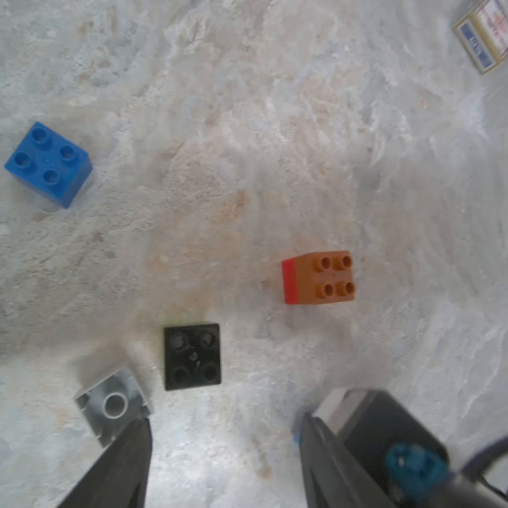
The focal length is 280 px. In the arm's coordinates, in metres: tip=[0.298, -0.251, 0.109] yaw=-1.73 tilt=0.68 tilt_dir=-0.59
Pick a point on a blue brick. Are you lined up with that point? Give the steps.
Blue brick: at (48, 163)
Going straight down, the gripper lands at: (191, 383)
Gap right in the image: about -0.078 m
Gap up in the image: about 0.113 m
Image right, in the arm's axes = (cos(yaw), sin(yaw)) = (cos(-1.73), sin(-1.73)) = (-0.159, -0.987)
Image up, in the arm's axes = (-sin(yaw), cos(yaw)) = (0.987, -0.159)
Move = gap right * image right + gap up * image up = -0.078 * (-0.159, -0.987) + 0.113 * (0.987, -0.159) = (0.124, 0.059) m
New position = tip + move = (0.298, -0.251) + (0.124, 0.059) = (0.422, -0.192) m
Distance to move = sqrt(0.124^2 + 0.059^2) = 0.137 m
Lined up (within 0.02 m)? 0.137 >= 0.02, so no
